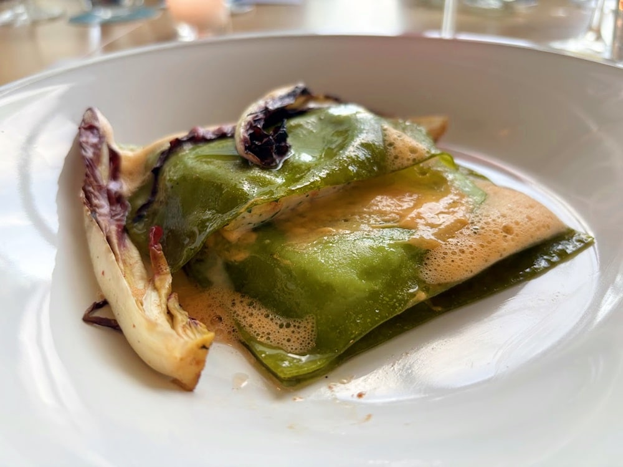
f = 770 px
lens-to-grilled radicchio leaf near (128,268) distance	163mm.
the green ravioli near (354,272)–the grilled radicchio leaf near (128,268) distance	48mm.
sensor-to-green ravioli near (354,272) distance	162mm.
the curled dark leaf near (271,125) depth estimate	193mm.
nearest pick (the surface at (186,57), the surface at (15,310))	The surface at (15,310).
the surface at (600,322) range from camera	157mm.
distance from the surface at (329,277) to the surface at (186,57)	100mm.
